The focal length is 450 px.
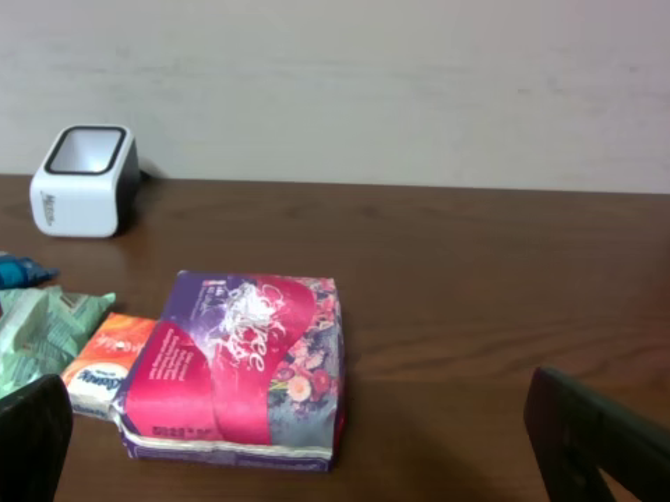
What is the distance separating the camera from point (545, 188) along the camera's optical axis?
63.4 cm

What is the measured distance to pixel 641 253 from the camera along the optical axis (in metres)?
0.491

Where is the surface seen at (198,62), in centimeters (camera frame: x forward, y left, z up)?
(51.9, 16.1, 22.4)

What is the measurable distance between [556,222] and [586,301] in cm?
15.1

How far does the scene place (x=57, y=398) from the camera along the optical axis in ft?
0.273

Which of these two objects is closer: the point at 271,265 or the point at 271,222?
the point at 271,265

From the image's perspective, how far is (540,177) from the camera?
629 millimetres

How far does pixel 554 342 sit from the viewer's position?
1.203ft

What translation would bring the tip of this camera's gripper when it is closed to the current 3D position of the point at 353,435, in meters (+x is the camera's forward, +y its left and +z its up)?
(0.185, -0.021, -0.079)

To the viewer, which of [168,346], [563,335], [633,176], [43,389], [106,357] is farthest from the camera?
[633,176]

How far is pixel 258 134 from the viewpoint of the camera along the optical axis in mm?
571

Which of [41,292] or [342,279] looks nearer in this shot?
[41,292]

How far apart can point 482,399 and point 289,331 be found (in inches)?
5.51

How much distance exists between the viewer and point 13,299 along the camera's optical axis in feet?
0.957

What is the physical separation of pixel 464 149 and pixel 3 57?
57.8 centimetres

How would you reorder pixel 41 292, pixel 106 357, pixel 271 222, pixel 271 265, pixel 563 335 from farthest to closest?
pixel 271 222 → pixel 271 265 → pixel 563 335 → pixel 41 292 → pixel 106 357

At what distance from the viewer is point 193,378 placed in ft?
0.773

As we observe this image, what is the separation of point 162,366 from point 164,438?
0.123 ft

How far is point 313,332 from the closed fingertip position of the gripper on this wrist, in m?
0.184

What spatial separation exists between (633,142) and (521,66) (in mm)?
189

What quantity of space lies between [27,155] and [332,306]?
0.511 m

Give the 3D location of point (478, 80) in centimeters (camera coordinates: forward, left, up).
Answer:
(55.5, -16.8, 20.4)

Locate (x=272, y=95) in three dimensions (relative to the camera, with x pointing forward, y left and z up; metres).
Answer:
(0.546, 0.077, 0.190)

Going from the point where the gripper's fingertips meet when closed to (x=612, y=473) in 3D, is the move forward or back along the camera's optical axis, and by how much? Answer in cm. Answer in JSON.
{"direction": "back", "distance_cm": 1.9}

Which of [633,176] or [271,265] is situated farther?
[633,176]

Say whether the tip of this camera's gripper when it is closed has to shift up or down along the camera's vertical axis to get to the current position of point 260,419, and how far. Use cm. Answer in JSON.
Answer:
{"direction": "down", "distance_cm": 5.2}

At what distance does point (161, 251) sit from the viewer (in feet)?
1.430
